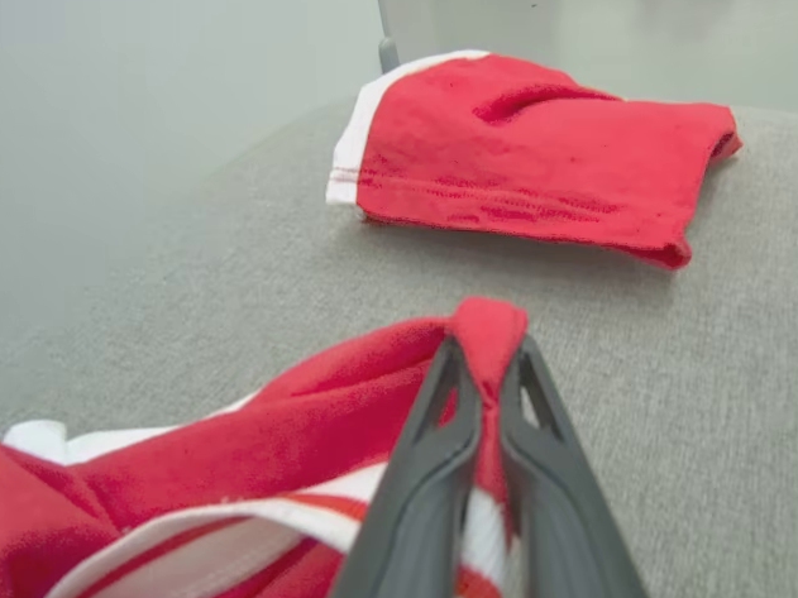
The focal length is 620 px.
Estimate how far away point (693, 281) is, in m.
0.25
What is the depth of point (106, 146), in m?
0.60
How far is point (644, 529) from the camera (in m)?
0.17
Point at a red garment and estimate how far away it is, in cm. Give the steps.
Pixel: (483, 148)
Opposite edges: (349, 123), (702, 180)
Span in pixels = sqrt((702 - 349)^2 + (180 - 123)^2) = 358 px
True span: about 15.2 cm
Depth = focal length * true span / span in pixels = 620 * 15.2 / 358 = 26.3 cm
